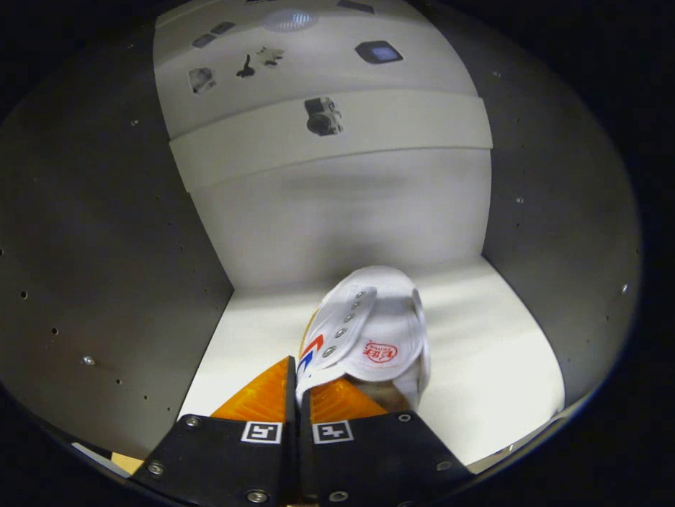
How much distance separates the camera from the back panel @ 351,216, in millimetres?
~264 mm
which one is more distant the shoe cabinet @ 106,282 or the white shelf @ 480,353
the white shelf
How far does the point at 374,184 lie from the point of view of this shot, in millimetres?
~240 mm
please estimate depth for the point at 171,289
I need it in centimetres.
~19.0 cm
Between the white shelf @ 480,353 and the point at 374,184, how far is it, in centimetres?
~22.2 cm
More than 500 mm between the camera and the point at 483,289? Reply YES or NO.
NO
